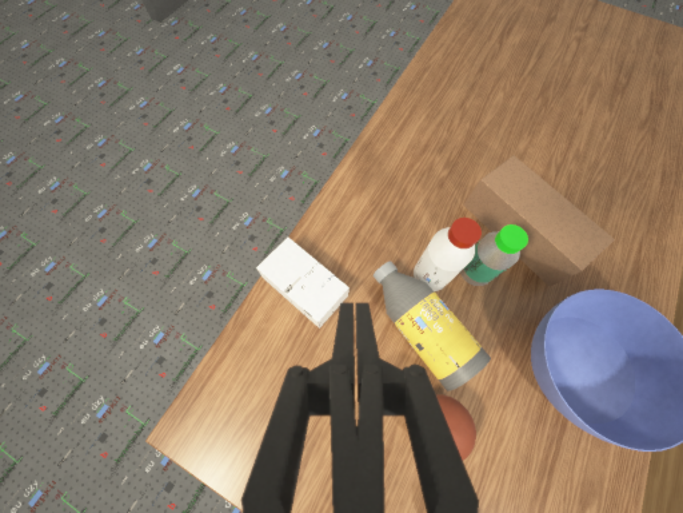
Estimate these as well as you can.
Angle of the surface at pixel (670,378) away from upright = 16 deg
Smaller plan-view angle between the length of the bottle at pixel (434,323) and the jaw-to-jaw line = 54 deg
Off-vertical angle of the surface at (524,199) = 90 deg
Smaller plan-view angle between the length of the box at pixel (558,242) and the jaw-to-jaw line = 52 deg
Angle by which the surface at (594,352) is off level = 0 deg
